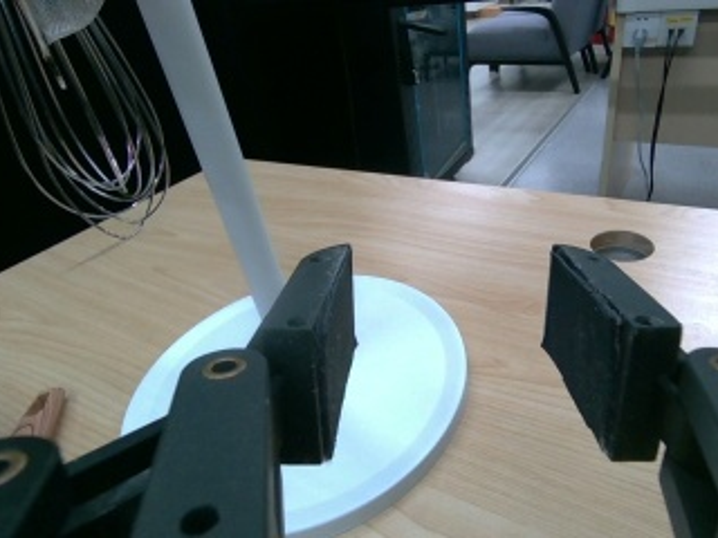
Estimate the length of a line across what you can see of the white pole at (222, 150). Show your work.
Real span ≈ 1.9 cm
Edges: (197, 159), (238, 145)
Span in pixels = √((238 − 197)² + (159 − 145)²) = 43 px
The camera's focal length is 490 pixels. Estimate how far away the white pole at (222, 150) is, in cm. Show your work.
Depth = focal length × real span ÷ span in pixels = 490 × 1.9 ÷ 43 = 21.7 cm
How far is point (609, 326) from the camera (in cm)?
7.7
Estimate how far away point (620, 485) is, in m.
0.233
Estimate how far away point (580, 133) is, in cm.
246.7
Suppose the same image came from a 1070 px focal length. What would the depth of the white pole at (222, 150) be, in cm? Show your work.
Depth = focal length × real span ÷ span in pixels = 1070 × 1.9 ÷ 43 = 47.3 cm
